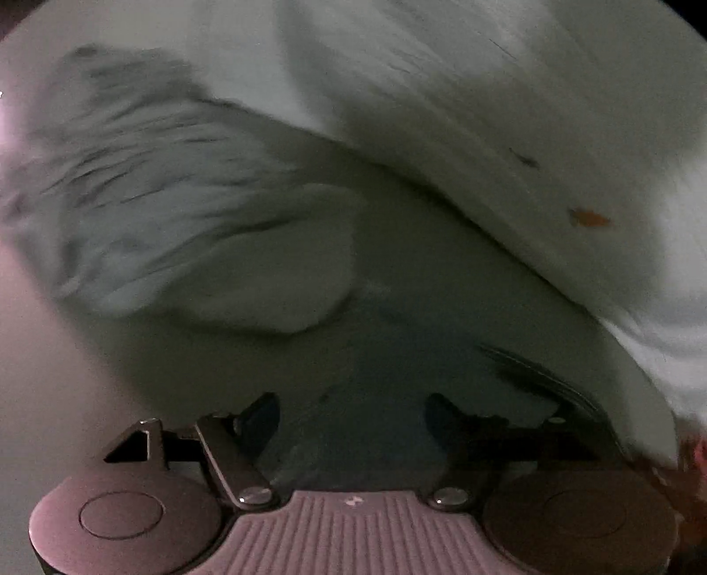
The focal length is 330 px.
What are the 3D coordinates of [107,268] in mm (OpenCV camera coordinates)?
(-175, -32, 187)

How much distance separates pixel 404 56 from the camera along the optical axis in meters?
0.30

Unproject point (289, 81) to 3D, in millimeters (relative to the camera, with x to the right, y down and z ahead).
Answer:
(-87, -328, 373)

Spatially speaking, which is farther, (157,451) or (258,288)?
(258,288)

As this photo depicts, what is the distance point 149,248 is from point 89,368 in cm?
9.7

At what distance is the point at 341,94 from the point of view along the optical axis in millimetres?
368

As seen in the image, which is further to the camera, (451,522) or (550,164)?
(550,164)

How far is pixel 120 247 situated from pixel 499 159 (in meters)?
0.42

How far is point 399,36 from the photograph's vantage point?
0.28 metres

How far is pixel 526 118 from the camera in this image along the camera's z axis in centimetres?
30.0

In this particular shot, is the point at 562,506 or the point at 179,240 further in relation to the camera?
the point at 179,240

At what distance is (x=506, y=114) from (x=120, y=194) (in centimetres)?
41.6

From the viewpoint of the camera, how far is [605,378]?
0.40m

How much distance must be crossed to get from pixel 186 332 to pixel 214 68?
0.45 m

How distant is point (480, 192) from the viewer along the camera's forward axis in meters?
0.40

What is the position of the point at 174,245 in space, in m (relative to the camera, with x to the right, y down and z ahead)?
(-0.132, -0.051, 0.217)

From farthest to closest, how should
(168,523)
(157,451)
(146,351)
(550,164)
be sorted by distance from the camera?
(550,164), (146,351), (157,451), (168,523)

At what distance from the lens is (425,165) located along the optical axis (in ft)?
1.34

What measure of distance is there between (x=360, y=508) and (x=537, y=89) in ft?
1.39

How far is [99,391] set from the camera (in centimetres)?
15.6

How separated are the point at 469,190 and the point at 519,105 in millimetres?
145

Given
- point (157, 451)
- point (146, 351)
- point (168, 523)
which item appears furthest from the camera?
point (146, 351)

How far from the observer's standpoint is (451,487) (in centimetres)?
6.1
